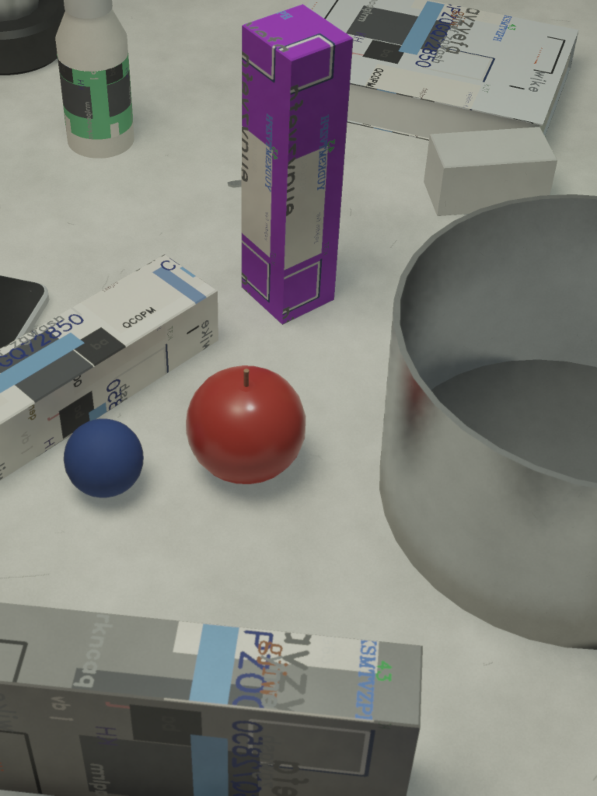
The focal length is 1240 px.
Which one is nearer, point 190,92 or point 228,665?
point 228,665

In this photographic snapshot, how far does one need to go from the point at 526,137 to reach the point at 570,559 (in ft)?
1.19

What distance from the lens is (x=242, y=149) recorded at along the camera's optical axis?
677mm

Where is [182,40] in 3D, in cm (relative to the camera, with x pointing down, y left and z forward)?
(-27.4, 8.9, 94.9)

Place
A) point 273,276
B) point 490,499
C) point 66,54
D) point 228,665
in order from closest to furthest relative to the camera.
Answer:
point 228,665
point 490,499
point 273,276
point 66,54

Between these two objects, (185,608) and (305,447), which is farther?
(305,447)

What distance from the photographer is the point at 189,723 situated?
18.27 inches

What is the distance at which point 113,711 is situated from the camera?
463 millimetres

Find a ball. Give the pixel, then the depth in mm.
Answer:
(103, 458), 604 mm

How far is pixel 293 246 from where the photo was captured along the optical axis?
2.259ft

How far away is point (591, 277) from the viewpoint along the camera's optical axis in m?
0.67

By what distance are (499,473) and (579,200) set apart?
0.19 m

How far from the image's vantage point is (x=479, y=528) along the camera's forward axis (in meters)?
0.55

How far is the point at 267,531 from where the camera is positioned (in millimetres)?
620

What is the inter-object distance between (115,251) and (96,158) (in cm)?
10.1

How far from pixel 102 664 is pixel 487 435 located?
27.8 centimetres

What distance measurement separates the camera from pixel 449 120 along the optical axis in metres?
0.85

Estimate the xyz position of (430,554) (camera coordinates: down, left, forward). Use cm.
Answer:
(7.4, -6.2, 58.8)

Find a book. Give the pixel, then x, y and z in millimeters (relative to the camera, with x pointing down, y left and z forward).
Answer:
[449,66], at (-234, -107, 875)
